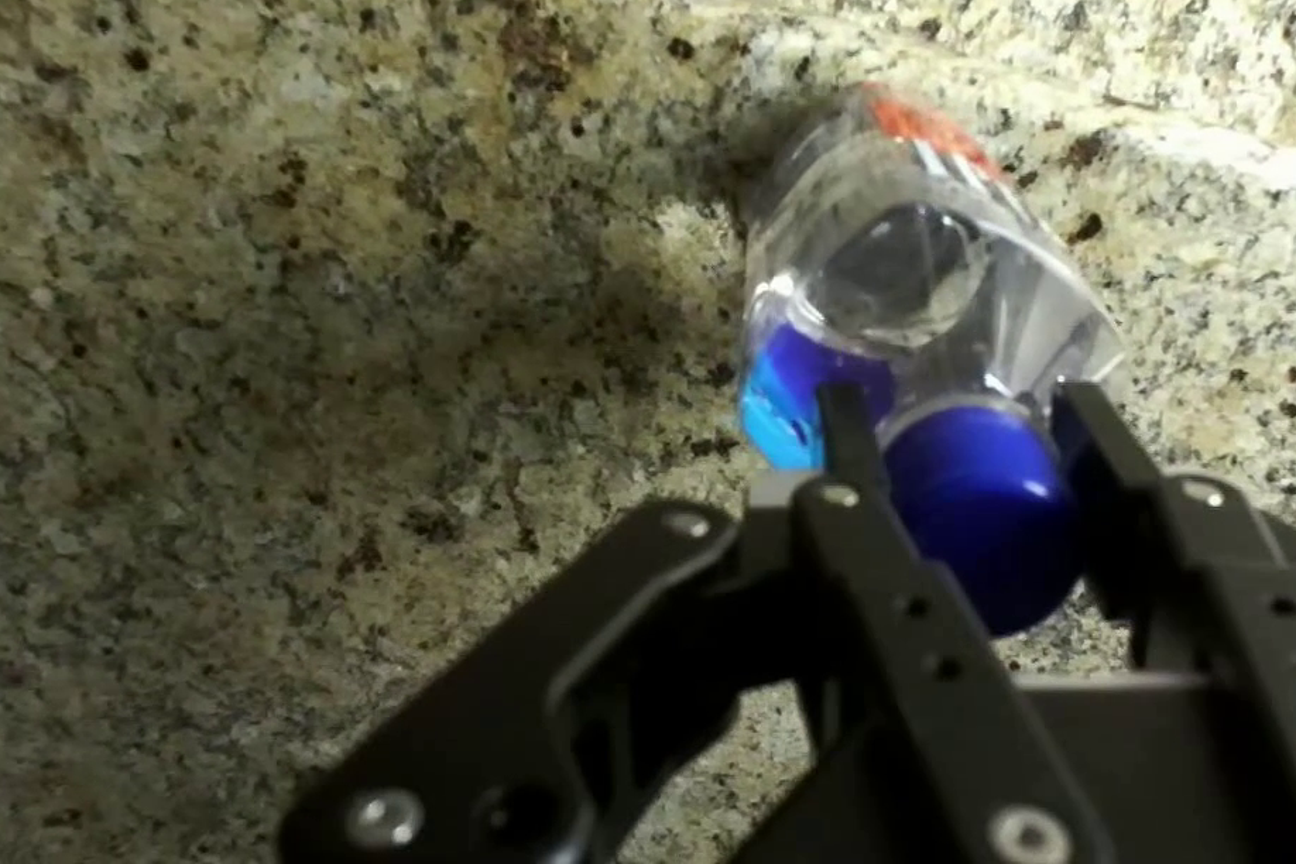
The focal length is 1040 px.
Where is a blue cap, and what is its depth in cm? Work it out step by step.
Pixel: (983, 499)
Edges: (936, 413), (1050, 611)
Apparent size = √((1050 - 936)² + (611 - 413)²) = 228 px
Real size ≈ 3.2 cm
Distance from the camera = focal length · real size / apparent size = 1040 · 3.2 / 228 = 14.6 cm
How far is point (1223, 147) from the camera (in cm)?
30.8
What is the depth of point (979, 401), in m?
0.155
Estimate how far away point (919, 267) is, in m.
0.180
